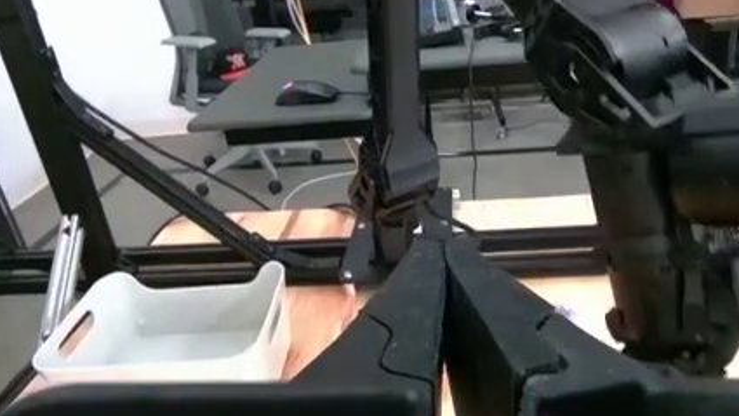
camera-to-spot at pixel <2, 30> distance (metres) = 0.56
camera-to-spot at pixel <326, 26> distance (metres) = 3.11
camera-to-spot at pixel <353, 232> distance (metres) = 0.71
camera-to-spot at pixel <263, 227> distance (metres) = 0.81
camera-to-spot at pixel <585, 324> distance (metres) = 0.55
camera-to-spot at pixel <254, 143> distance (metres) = 1.07
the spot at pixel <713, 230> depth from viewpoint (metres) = 0.30
